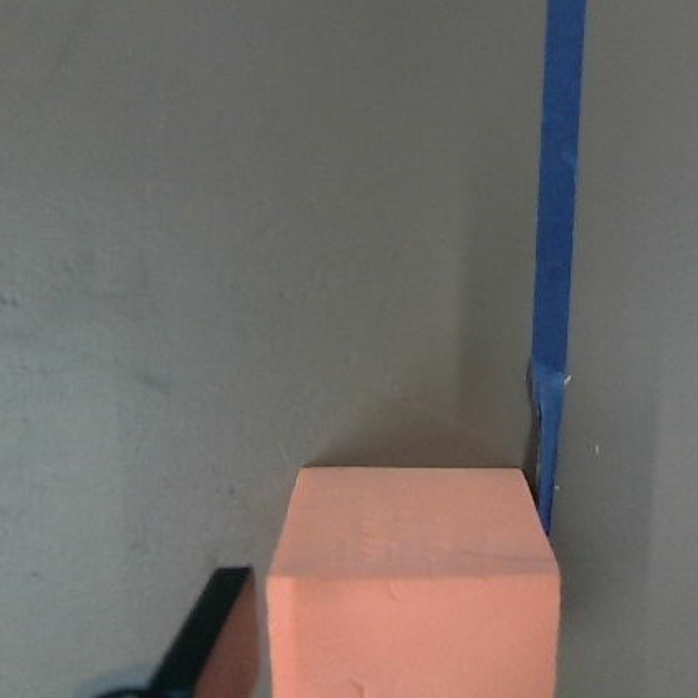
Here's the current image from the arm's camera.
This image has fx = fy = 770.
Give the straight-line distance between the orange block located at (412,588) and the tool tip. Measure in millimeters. From the fingertips, the distance to the orange block located at (412,588) comes to 17 millimeters.
